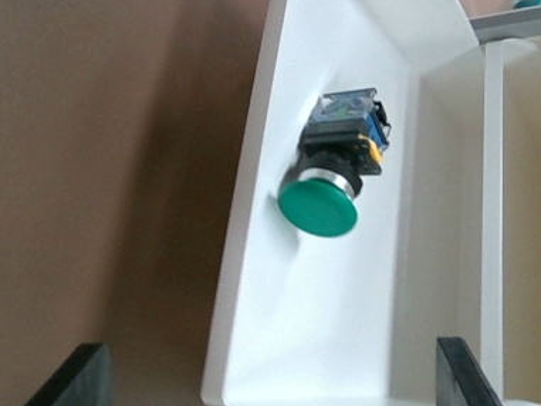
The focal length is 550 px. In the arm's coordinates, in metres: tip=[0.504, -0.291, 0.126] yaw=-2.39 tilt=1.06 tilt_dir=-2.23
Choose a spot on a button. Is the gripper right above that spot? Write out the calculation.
Button: at (334, 163)
Spot straight below the gripper: (10, 304)
Gap right in the picture ≈ 0.095 m
Gap up in the picture ≈ 0.058 m
Picture right, in the arm's axes = (cos(yaw), sin(yaw)) = (cos(-2.39), sin(-2.39)) = (-0.731, -0.683)
Picture up, in the arm's axes = (-sin(yaw), cos(yaw)) = (0.683, -0.731)
Move = gap right × picture right + gap up × picture up = 0.095 × (-0.731, -0.683) + 0.058 × (0.683, -0.731) = (-0.030, -0.107) m
Goal = tip + move = (0.504, -0.291) + (-0.030, -0.107) = (0.474, -0.398) m
Distance to move = √((-0.030)² + (-0.107)²) = 0.111 m
Lined up (within 0.02 m)? 0.111 ≥ 0.02, so no
